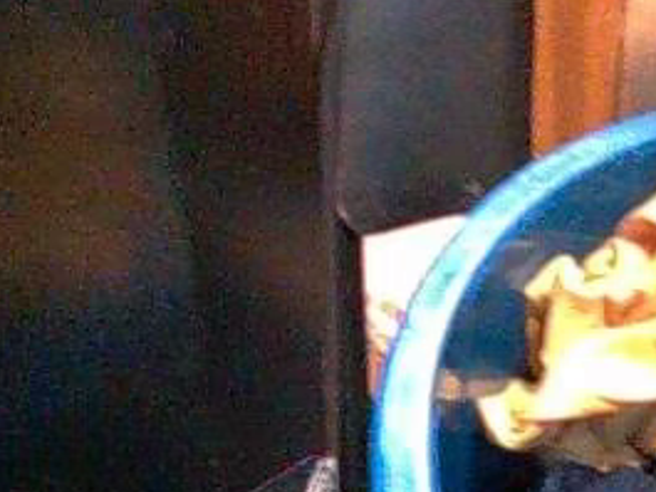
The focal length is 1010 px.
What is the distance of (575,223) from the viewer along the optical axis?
30.9cm

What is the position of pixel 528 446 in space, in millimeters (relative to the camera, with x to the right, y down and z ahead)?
(58, 58, 287)

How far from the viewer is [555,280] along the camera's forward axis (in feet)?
0.982

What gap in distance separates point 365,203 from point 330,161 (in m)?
0.024

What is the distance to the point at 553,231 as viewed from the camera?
30.4 centimetres

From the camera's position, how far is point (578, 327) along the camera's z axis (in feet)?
0.951

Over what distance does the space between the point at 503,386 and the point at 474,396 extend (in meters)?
0.014

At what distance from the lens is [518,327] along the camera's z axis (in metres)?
0.302

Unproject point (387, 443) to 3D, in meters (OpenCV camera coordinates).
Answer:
(0.014, 0.045, 0.225)

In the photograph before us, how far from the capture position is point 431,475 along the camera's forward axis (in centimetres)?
21.8

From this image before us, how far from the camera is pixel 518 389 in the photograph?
0.298 m

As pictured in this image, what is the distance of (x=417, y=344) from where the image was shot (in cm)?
24.9

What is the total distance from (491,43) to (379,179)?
0.072 meters

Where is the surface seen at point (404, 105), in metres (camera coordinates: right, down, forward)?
(0.033, -0.058, 0.432)

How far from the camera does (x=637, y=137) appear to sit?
0.318 m
